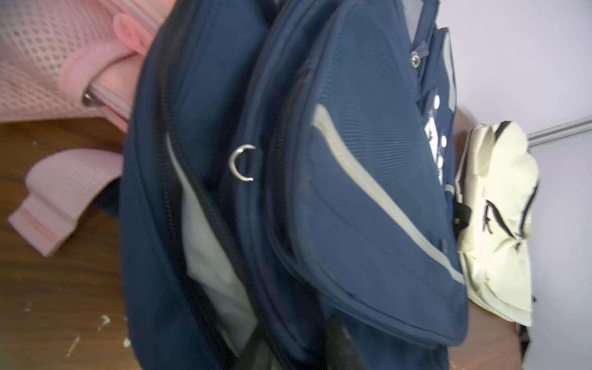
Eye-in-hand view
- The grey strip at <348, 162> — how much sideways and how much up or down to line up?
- right by 3 centimeters; up by 5 centimeters
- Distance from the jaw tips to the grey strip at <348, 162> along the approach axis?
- 3 centimeters
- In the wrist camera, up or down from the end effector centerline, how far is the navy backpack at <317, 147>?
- up by 7 centimeters
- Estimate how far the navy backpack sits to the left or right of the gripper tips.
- right by 1 centimeter
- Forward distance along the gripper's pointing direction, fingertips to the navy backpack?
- 2 centimeters
